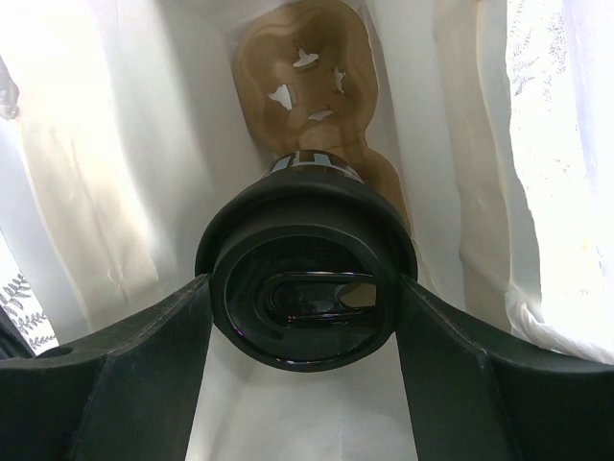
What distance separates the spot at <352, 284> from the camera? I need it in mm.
135 mm.
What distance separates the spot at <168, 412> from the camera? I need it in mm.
98 mm.
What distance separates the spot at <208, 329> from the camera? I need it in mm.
136 mm.
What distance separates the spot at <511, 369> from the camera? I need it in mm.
62 mm.
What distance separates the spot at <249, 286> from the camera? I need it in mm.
136 mm.
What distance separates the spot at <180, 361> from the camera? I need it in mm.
108 mm.
